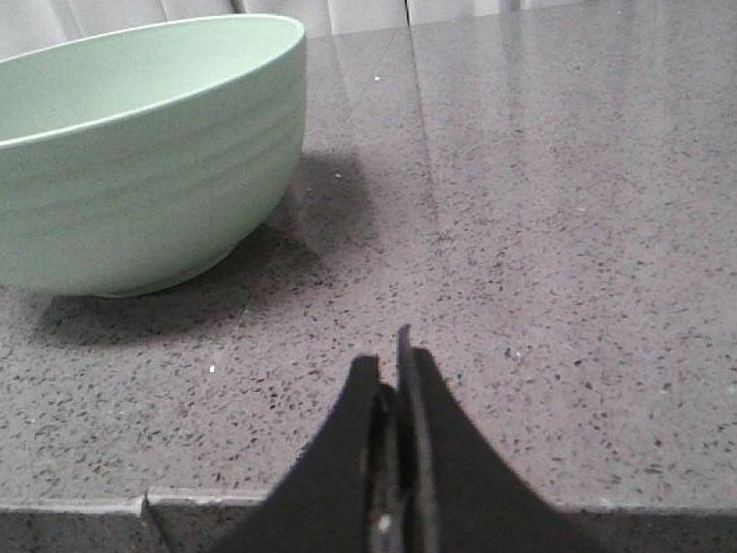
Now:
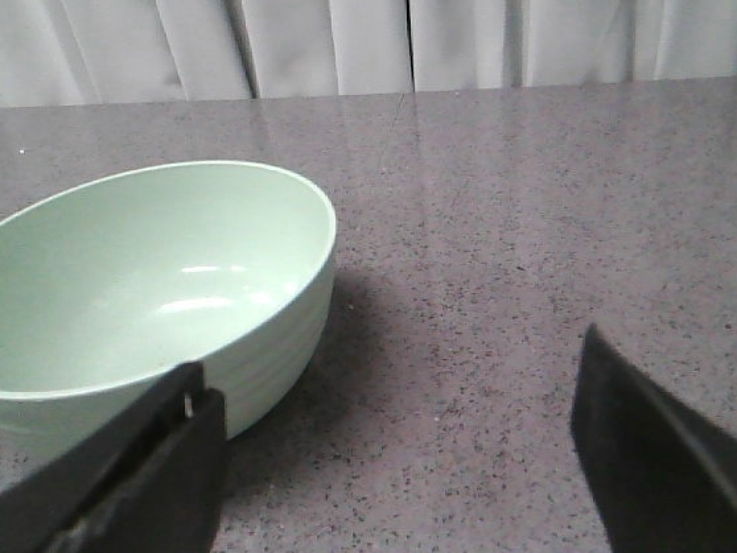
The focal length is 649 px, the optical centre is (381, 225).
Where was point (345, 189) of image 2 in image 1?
[336, 96]
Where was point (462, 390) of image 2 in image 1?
[456, 222]
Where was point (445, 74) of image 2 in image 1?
[441, 2]
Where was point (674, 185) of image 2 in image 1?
[682, 58]
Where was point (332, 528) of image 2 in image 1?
[310, 336]
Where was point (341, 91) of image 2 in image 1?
[334, 28]
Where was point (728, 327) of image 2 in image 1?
out of view
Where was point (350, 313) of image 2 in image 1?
[337, 180]
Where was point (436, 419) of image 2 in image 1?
[427, 246]
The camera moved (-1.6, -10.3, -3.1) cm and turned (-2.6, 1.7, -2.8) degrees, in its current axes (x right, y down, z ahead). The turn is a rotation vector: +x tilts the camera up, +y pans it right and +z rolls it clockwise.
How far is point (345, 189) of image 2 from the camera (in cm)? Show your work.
Same point in image 1: (336, 96)
Lens distortion: small
With the camera's turn undone = (336, 96) rotated by (2.6, -1.7, 2.8) degrees = (323, 62)
Shift in y = 62 − 189 = -127 px
Pixels from centre = 62 − 225 = -163 px
Depth = (focal length × move down − pixels from centre × move ahead) / shift = (649 × (-10.3) − (-163) × (-3.1)) / (-127) = (-6684.7 − 505.3) / (-127) = -7190 / (-127) = 56.6 cm
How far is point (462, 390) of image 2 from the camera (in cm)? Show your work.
Same point in image 1: (456, 222)
Lens distortion: small
With the camera's turn undone = (456, 222) rotated by (2.6, -1.7, 2.8) degrees = (437, 196)
Shift in y = 196 − 390 = -194 px
Pixels from centre = 196 − 225 = -29 px
Depth = (focal length × move down − pixels from centre × move ahead) / shift = (649 × (-10.3) − (-29) × (-3.1)) / (-194) = (-6684.7 − 89.9) / (-194) = -6774.6 / (-194) = 34.9 cm
